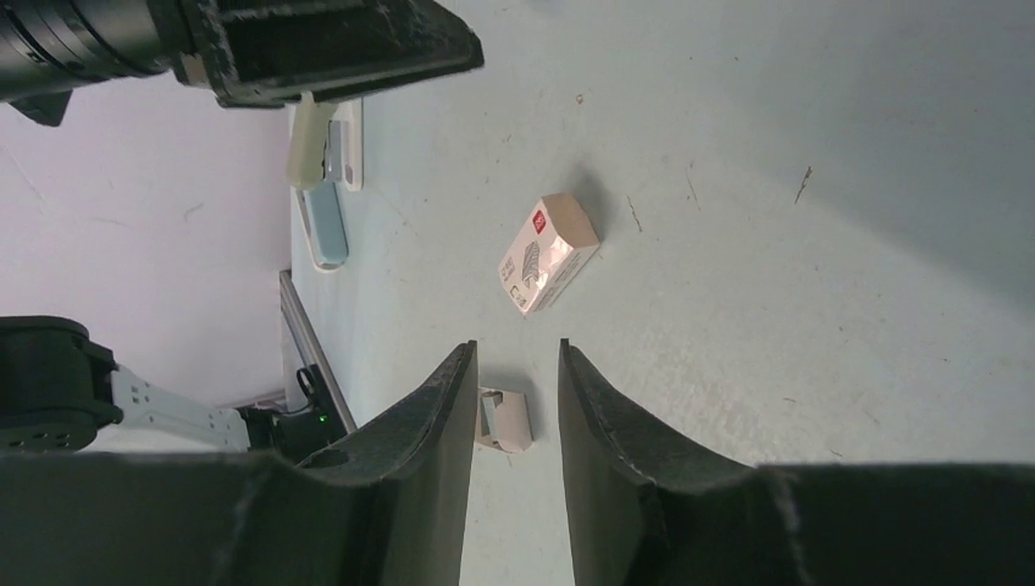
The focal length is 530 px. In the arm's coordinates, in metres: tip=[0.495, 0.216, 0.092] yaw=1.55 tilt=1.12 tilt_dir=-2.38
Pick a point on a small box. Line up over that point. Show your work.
Small box: pixel (554, 244)
Where the gripper would land: (691, 315)
Error right in the image ≈ -0.057 m
Error up in the image ≈ 0.022 m
Image right, in the arm's axes = (cos(yaw), sin(yaw)) = (cos(1.55), sin(1.55)) = (0.021, 1.000)
Image up, in the arm's axes = (-sin(yaw), cos(yaw)) = (-1.000, 0.021)
Move = error right × image right + error up × image up = -0.057 × (0.021, 1.000) + 0.022 × (-1.000, 0.021) = (-0.023, -0.057) m
New position = tip + move = (0.495, 0.216) + (-0.023, -0.057) = (0.472, 0.159) m
Distance to move = √((-0.023)² + (-0.057)²) = 0.061 m
Lined up already (within 0.02 m)? 0.061 ≥ 0.02, so no
